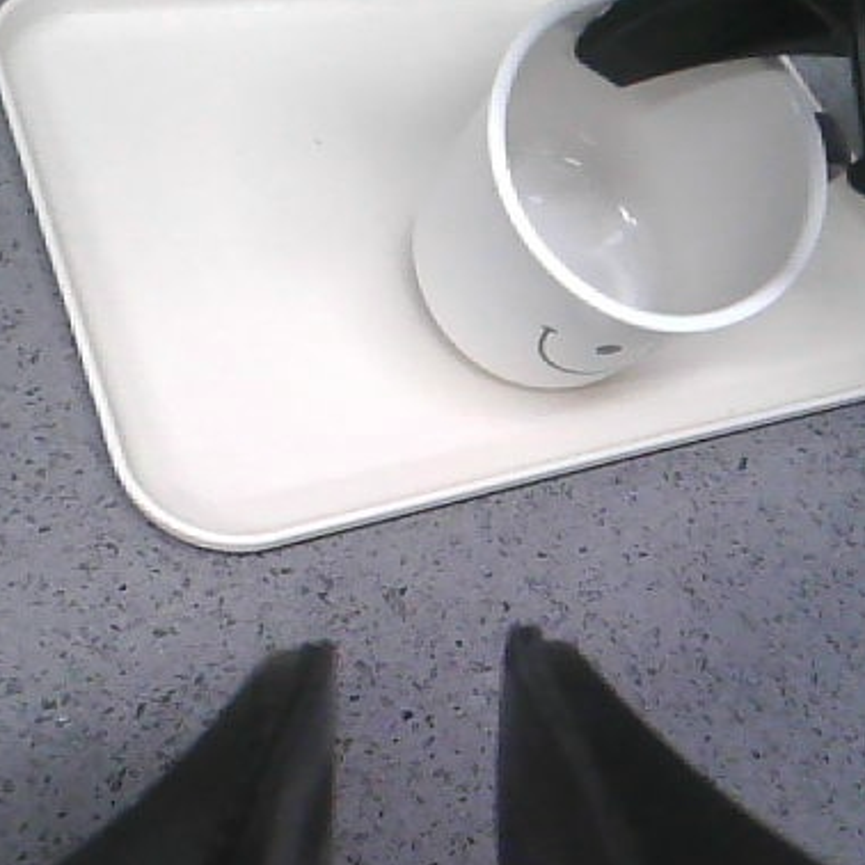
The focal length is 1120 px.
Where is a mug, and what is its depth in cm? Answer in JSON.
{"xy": [623, 197], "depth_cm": 35.5}
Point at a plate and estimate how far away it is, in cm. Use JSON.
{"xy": [239, 255], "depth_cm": 35.7}
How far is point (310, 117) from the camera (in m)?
0.39
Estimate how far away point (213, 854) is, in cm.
7.6
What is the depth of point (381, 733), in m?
0.29
